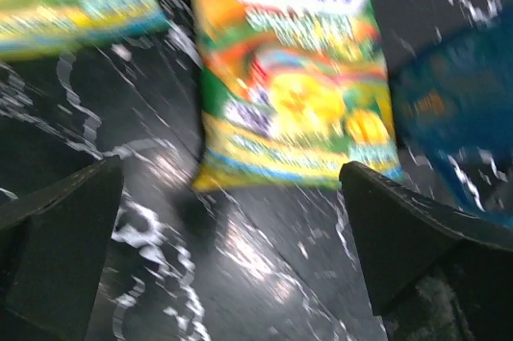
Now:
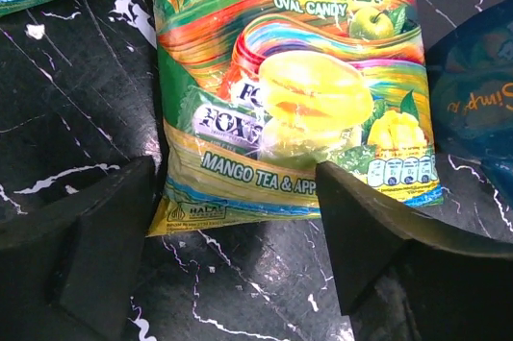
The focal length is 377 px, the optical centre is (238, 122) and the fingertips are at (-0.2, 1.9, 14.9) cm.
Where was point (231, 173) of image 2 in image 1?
[252, 148]
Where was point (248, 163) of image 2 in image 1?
[263, 142]
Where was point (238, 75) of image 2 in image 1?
[255, 85]
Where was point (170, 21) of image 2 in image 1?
[210, 49]
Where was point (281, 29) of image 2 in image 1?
[283, 55]
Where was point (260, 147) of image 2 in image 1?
[271, 132]
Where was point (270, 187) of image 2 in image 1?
[279, 160]
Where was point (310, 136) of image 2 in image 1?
[305, 126]
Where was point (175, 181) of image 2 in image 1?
[213, 152]
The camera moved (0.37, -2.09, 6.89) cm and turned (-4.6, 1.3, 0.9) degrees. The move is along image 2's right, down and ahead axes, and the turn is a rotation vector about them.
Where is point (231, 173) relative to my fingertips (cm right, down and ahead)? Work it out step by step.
Same point in image 1: (252, 148)
Lens distortion: small
With the camera's turn undone = (252, 148) rotated by (4.6, -1.3, -0.9) degrees = (244, 118)
Parallax in y = 118 - 173 = -55 px
Pixels from centre = 118 - 122 = -4 px
Depth = (focal length * move down - pixels from centre * move ahead) / parallax = (377 * (-2.09) - (-4) * 6.89) / (-55) = (-787.93 - (-27.56)) / (-55) = -760.37 / (-55) = 13.8 cm
Right of the camera = (x - centre x) * depth / focal length = (231 - 238) * 13.8 / 377 = -0.3 cm
Down from the camera = (y - centre y) * depth / focal length = (173 - 122) * 13.8 / 377 = 1.9 cm
From the fingertips = (right, down, depth) - fingertips = (-0.3, 1.9, 13.8) - (-0.2, 1.9, 14.9) = (-0.1, 0.0, -1.1) cm
If I closed now, would that point be between the fingertips? yes
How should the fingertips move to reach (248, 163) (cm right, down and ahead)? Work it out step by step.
Same point in image 1: (263, 142)
Lens distortion: small
With the camera's turn undone = (263, 142) rotated by (4.6, -1.3, -0.9) degrees = (254, 111)
Parallax in y = 111 - 163 = -52 px
Pixels from centre = 111 - 122 = -11 px
Depth = (focal length * move down - pixels from centre * move ahead) / parallax = (377 * (-2.09) - (-11) * 6.89) / (-52) = (-787.93 - (-75.79)) / (-52) = -712.14 / (-52) = 13.7 cm
Right of the camera = (x - centre x) * depth / focal length = (248 - 238) * 13.7 / 377 = 0.4 cm
Down from the camera = (y - centre y) * depth / focal length = (163 - 122) * 13.7 / 377 = 1.5 cm
From the fingertips = (right, down, depth) - fingertips = (0.4, 1.5, 13.7) - (-0.2, 1.9, 14.9) = (0.6, -0.4, -1.2) cm
If I closed now, would that point be between the fingertips? maybe
